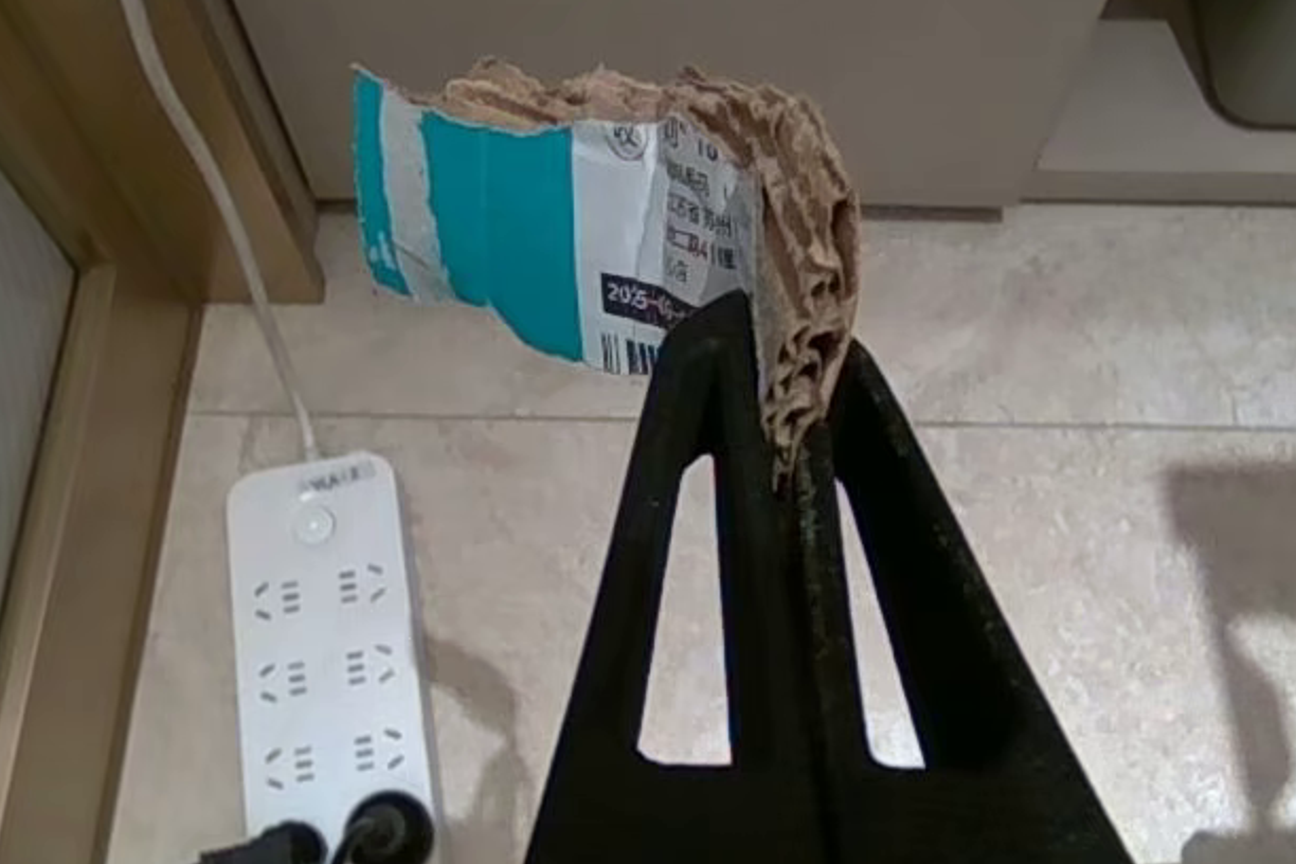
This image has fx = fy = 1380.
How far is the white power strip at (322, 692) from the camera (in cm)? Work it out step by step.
True size ≈ 9.2 cm
Endpoints: (238, 703), (423, 679)
Size in pixels = √((423 - 238)² + (703 - 679)²) = 187 px
Distance = focal length × true size / size in pixels = 1380 × 9.2 / 187 = 67.9 cm
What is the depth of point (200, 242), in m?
0.756
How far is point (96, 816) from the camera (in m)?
0.679
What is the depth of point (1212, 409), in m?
0.766
